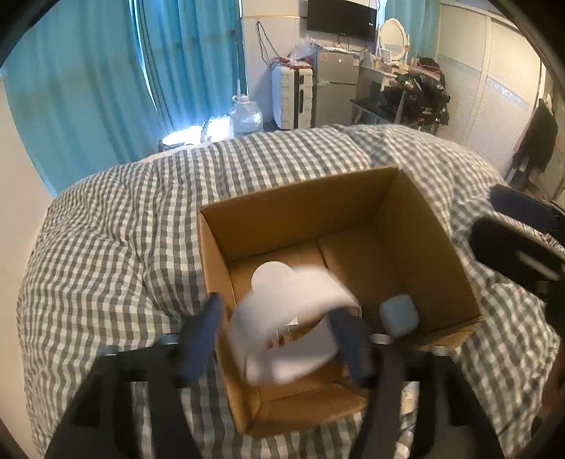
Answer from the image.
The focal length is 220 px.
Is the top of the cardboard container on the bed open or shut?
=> It's open
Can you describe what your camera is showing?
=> A cardboard box with a few items in it, including a blurry white object, sits on a checked bedspread in a bedroom, with dark gripper parts in the foreground.
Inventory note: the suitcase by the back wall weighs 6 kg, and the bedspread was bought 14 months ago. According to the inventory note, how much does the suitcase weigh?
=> The suitcase weighs 6 kg.
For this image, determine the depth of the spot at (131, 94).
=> Around 110.5 centimetres.
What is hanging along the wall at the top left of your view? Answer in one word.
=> Curtains
